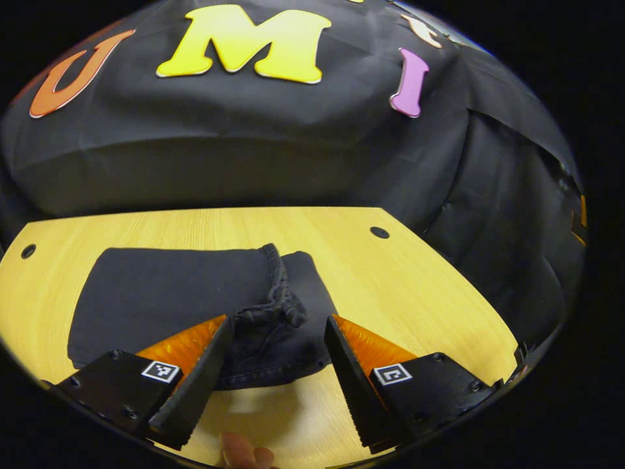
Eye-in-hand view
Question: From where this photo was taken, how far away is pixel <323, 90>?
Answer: 35.3 cm

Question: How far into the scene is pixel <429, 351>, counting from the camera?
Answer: 21.8 cm

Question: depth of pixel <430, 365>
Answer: 6.8 cm

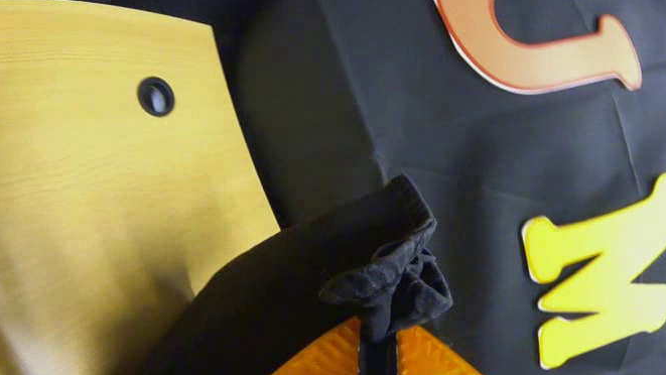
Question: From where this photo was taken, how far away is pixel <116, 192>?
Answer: 27.4 cm

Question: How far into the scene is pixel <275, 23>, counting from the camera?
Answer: 41.7 cm

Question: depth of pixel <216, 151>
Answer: 43.3 cm

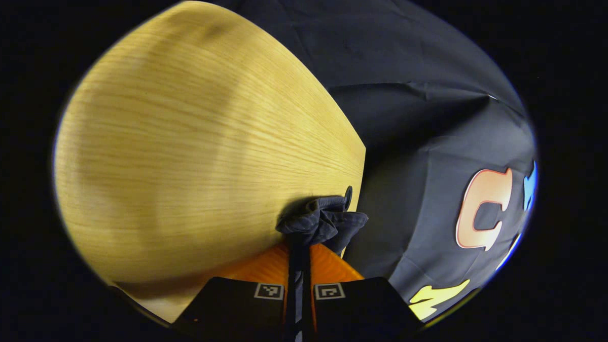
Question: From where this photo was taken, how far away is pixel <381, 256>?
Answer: 36.3 cm

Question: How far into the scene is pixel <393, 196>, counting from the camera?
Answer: 38.7 cm

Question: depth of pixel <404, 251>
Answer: 33.5 cm

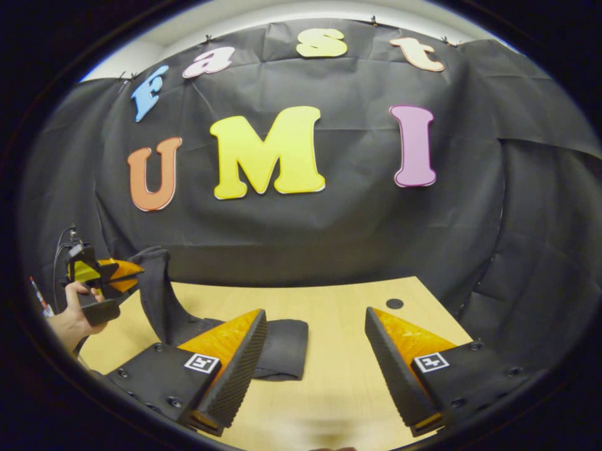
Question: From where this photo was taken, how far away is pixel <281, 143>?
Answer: 63.5 cm

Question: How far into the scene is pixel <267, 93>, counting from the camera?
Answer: 60.5 cm

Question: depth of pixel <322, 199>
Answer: 65.3 cm

